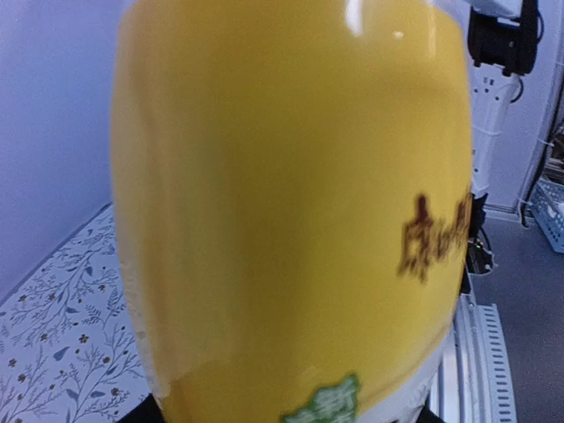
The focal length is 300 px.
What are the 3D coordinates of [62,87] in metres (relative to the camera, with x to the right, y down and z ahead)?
(-0.469, -0.260, 0.498)

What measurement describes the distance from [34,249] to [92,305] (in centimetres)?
23.8

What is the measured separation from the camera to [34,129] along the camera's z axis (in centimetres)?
45.5

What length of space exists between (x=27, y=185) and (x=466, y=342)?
819 millimetres

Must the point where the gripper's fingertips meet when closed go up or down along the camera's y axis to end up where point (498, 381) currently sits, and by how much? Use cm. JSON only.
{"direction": "down", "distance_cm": 17.9}

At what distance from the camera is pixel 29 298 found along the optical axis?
40.6 cm

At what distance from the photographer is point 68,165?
0.559 meters

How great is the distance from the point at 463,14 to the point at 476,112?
139 mm

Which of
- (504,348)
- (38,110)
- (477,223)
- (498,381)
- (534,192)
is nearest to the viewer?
(498,381)

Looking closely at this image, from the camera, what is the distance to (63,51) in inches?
18.67

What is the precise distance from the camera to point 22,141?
43.2 centimetres

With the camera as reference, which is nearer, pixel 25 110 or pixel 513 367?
pixel 513 367

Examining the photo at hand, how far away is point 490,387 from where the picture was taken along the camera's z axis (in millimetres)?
275

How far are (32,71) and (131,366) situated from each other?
0.570m

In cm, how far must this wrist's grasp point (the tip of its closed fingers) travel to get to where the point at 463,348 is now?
38.1

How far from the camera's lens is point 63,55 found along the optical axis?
47.7 centimetres

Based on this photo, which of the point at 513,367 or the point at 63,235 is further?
the point at 63,235

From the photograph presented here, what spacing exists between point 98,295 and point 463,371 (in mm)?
566

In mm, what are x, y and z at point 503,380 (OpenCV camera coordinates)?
(301, 231, 278)

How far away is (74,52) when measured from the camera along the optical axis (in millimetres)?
502

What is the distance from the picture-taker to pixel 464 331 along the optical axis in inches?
14.02

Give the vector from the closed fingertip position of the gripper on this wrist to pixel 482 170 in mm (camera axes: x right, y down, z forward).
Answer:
(289, -105, 266)

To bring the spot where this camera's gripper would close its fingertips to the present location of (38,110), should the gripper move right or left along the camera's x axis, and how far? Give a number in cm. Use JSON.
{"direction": "left", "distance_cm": 49.0}

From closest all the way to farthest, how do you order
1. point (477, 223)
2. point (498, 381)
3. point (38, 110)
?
point (498, 381), point (477, 223), point (38, 110)

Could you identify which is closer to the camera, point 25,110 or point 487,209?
point 25,110

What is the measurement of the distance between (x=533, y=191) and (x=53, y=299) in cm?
104.9

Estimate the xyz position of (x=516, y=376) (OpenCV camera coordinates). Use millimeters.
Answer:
(327, 233, 277)
